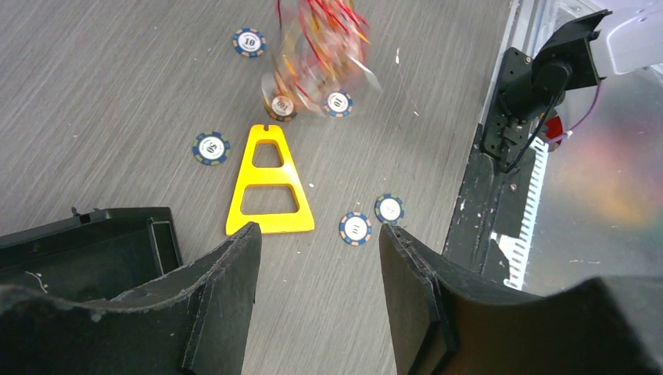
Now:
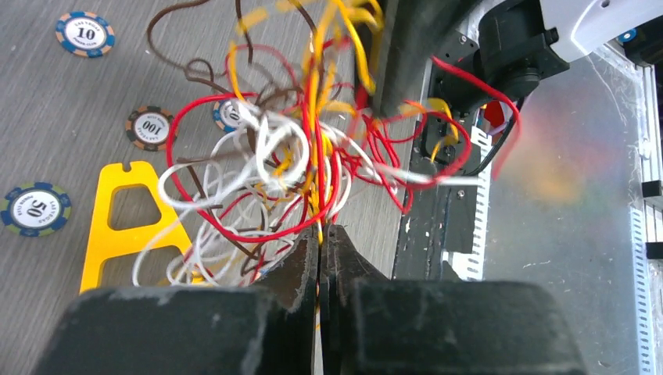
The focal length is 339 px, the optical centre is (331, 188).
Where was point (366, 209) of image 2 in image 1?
[428, 186]
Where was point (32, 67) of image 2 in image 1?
[217, 61]
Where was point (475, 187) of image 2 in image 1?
[527, 184]
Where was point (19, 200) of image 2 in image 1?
[203, 141]
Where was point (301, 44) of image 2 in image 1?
[389, 56]
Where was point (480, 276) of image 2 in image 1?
[525, 260]
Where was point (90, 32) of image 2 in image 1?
[252, 41]
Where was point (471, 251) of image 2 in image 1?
[518, 236]
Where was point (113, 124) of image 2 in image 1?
[259, 101]
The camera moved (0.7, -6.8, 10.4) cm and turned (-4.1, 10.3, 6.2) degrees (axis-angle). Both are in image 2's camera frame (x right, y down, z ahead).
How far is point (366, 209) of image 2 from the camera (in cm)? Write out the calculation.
Match in image 1: (428, 186)
Lens distortion: small
Corrected for the turn = (428, 186) rotated by (4.1, -10.3, -6.2) degrees = (363, 155)
Shift in y = 155 − 209 = -54 px
Pixels from centre = 155 − 188 = -33 px
Depth = (focal length × move down − pixels from centre × move ahead) ÷ shift = (339 × (-6.8) − (-33) × 10.4) ÷ (-54) = (-2305.2 − (-343.2)) ÷ (-54) = -1962 ÷ (-54) = 36.3 cm
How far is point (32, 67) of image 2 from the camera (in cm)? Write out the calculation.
Match in image 1: (217, 61)
Lens distortion: small
Corrected for the turn = (217, 61) rotated by (4.1, -10.3, -6.2) degrees = (123, 38)
Shift in x = 123 − 32 = 91 px
Pixels from centre = 123 − 331 = -208 px
Depth = (focal length × move right − pixels from centre × move ahead) ÷ shift = (339 × 0.7 − (-208) × 10.4) ÷ 91 = (237.3 − (-2163.2)) ÷ 91 = 2400.5 ÷ 91 = 26.4 cm
